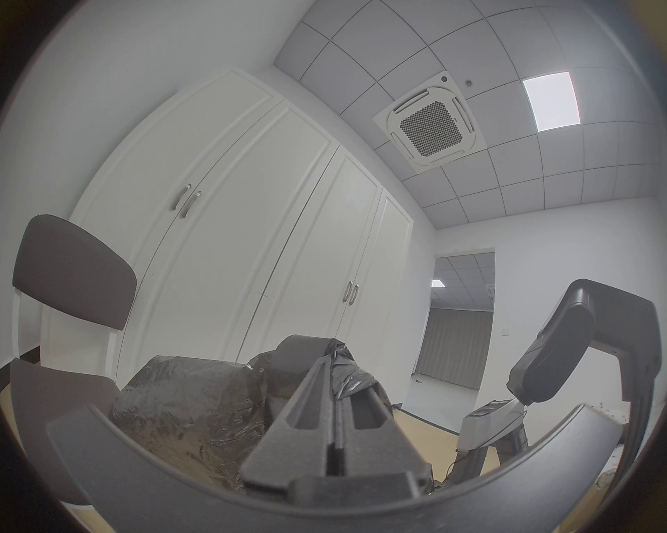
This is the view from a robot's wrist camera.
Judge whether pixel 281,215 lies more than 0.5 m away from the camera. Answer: yes
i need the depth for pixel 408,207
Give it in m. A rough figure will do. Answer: 2.4 m
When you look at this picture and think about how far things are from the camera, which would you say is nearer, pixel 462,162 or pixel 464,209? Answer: pixel 462,162
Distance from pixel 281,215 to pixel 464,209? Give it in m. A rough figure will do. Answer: 2.7 m
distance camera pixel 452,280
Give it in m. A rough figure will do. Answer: 4.2 m
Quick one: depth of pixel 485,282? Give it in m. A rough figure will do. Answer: 3.7 m
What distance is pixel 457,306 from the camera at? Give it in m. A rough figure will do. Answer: 5.7 m
